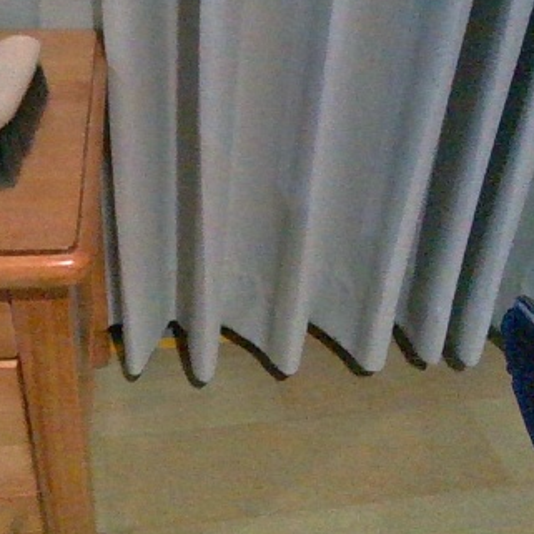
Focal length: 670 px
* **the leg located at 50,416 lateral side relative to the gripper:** left
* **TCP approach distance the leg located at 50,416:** 264 millimetres
